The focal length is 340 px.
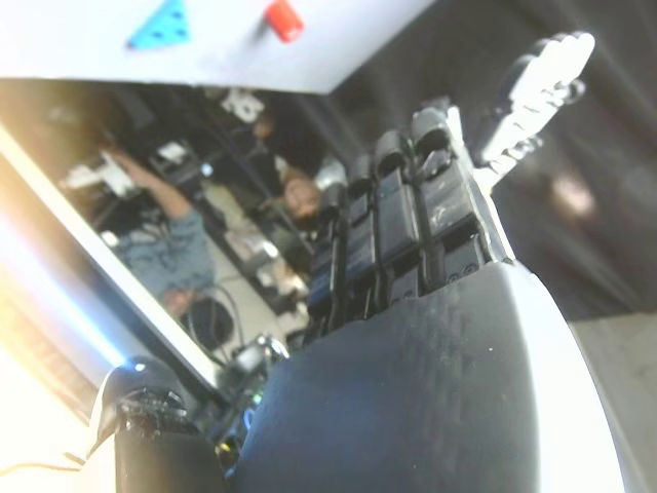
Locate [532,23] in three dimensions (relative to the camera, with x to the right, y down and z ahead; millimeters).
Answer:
(386, -510, 708)

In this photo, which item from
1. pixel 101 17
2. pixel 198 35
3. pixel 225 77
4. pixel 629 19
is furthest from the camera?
pixel 629 19

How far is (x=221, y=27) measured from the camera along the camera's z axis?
317 mm

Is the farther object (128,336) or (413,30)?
(413,30)

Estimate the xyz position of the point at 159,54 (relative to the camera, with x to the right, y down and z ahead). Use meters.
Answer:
(-0.168, -0.182, 0.292)

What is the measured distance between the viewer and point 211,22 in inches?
11.88

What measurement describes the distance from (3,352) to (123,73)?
0.297 meters

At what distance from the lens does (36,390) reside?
333 mm

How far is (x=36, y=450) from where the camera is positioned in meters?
0.317

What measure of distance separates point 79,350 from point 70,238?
0.478 ft

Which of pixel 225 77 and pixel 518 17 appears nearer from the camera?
pixel 225 77

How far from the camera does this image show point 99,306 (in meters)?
0.411

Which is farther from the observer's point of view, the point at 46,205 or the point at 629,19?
the point at 629,19

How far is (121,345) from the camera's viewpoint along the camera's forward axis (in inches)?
16.19

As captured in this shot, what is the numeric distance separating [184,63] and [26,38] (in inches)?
5.90

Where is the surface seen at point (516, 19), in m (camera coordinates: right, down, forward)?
(0.355, -0.521, 0.712)

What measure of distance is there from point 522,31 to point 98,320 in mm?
937

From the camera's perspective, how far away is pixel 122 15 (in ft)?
0.756

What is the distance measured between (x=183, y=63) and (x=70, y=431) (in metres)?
0.392

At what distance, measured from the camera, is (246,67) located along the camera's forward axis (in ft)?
1.383

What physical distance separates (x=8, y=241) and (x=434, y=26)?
85.8 cm

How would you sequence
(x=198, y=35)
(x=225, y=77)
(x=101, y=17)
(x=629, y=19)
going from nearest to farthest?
(x=101, y=17), (x=198, y=35), (x=225, y=77), (x=629, y=19)

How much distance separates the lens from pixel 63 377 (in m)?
0.355
